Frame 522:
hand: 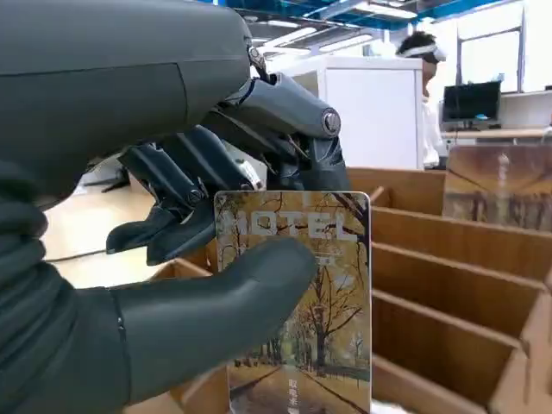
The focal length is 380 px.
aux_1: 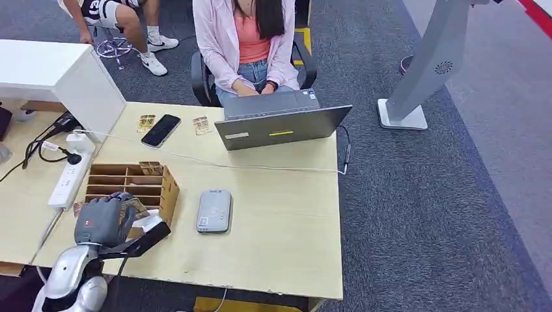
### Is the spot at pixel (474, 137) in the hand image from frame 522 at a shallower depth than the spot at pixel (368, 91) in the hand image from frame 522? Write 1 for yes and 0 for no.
0

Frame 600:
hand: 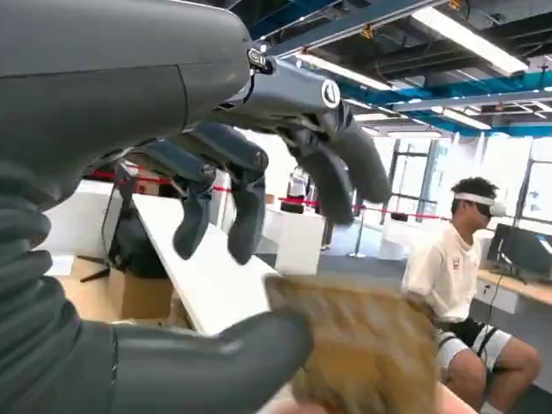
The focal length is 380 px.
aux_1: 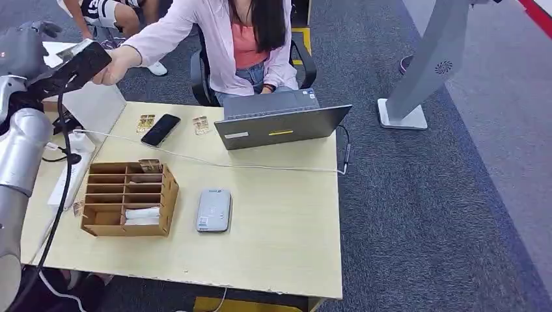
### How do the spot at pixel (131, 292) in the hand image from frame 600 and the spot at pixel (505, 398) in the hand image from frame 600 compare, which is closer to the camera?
spot at pixel (131, 292) in the hand image from frame 600

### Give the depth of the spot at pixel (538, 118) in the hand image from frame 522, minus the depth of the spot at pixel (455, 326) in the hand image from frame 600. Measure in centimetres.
57

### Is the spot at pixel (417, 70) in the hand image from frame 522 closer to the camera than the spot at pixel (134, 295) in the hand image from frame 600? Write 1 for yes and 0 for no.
1

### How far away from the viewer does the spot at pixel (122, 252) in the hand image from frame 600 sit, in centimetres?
98

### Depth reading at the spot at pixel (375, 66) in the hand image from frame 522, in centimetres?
51

